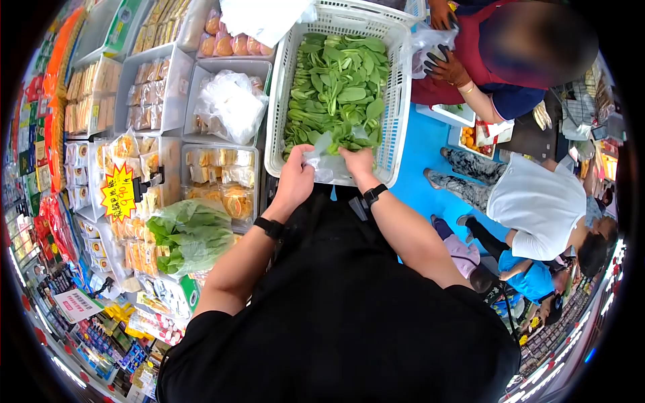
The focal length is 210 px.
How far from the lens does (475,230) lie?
5.453ft

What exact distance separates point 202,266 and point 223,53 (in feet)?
2.406

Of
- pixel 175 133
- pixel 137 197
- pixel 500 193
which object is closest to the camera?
pixel 137 197

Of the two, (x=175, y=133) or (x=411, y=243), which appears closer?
(x=411, y=243)

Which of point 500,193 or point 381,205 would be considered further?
point 500,193

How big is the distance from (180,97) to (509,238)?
1.516 metres

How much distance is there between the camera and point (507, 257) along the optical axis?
104.2 cm

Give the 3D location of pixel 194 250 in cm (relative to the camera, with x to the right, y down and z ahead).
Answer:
(-37.3, 17.2, 52.8)

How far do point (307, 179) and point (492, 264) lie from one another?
5.818 ft

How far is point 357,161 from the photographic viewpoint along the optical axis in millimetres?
552

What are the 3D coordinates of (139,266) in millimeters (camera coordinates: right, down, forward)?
(-739, 305, 576)

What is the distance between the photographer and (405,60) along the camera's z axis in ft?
1.719

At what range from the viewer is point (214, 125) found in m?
0.638

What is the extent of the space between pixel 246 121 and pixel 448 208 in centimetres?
183.8

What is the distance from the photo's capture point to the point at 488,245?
1.483 metres

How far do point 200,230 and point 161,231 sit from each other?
0.125 metres

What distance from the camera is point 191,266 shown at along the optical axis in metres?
0.549

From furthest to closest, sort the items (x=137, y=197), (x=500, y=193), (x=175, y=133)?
(x=500, y=193) → (x=175, y=133) → (x=137, y=197)

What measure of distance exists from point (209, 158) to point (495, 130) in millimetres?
1949

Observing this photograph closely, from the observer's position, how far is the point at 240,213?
692 mm

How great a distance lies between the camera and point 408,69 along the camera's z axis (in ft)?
1.745

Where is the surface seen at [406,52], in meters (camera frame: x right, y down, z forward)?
(0.289, -0.457, 0.507)
